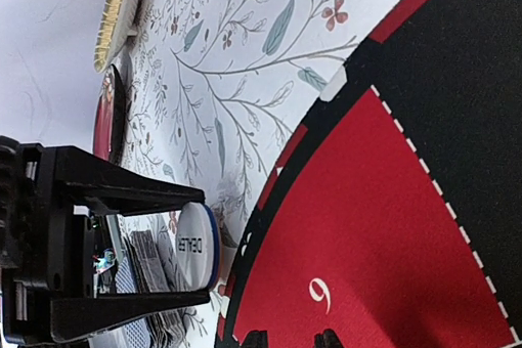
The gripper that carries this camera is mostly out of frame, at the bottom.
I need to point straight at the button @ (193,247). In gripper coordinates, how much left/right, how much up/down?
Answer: left by 4.8 cm, down by 2.4 cm
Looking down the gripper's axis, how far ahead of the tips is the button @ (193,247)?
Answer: ~7.5 cm
